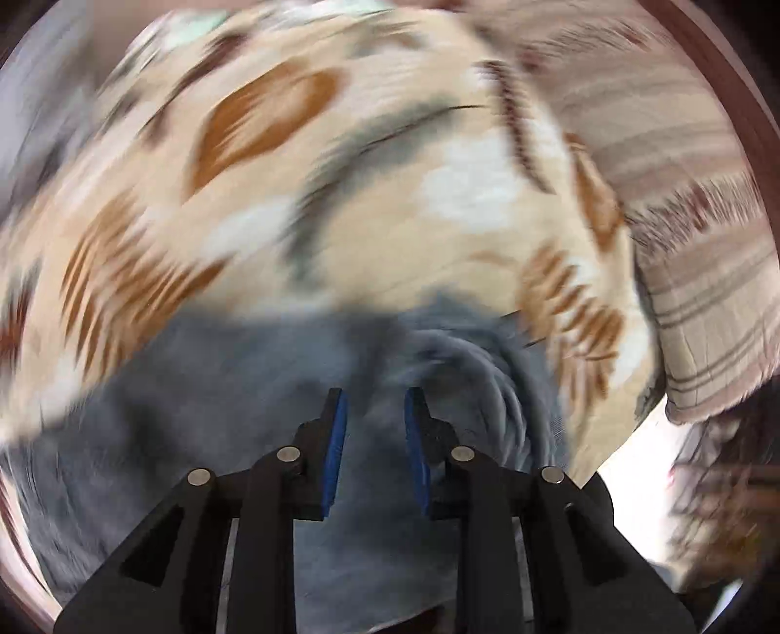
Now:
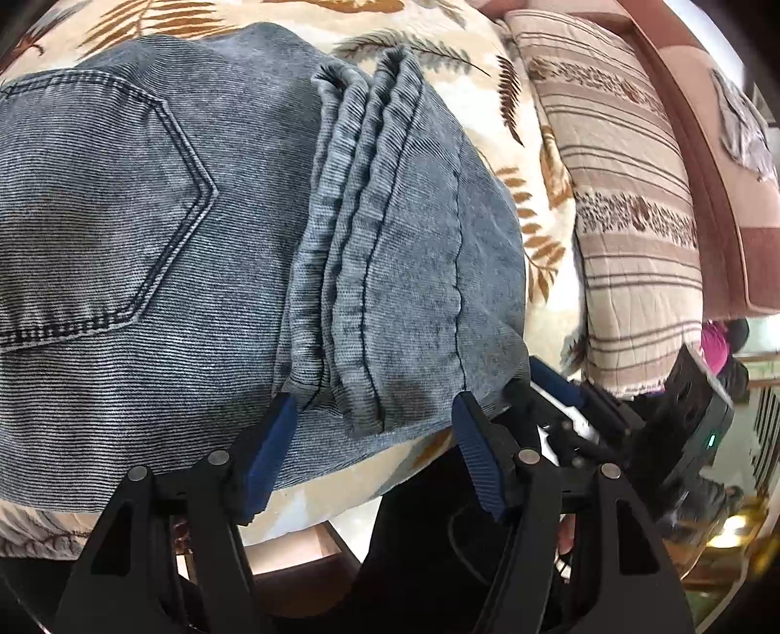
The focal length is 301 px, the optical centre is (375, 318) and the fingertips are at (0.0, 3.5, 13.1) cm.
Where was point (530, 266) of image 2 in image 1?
[585, 364]
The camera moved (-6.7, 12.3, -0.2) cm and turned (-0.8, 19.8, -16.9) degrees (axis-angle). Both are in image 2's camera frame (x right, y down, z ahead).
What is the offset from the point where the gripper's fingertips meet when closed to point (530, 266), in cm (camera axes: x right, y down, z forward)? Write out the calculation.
Same point in image 1: (585, 364)
Lens distortion: too large to triangulate
Estimated depth ≈ 25.0 cm
Right of the camera ≈ 14.4 cm
Down from the camera ≈ -4.9 cm
Offset = (right, down, depth) - fingertips = (14.4, -4.9, 25.0) - (0.0, 3.5, 13.1) = (14.4, -8.4, 11.9) cm
Is that point where the fingertips would close? no
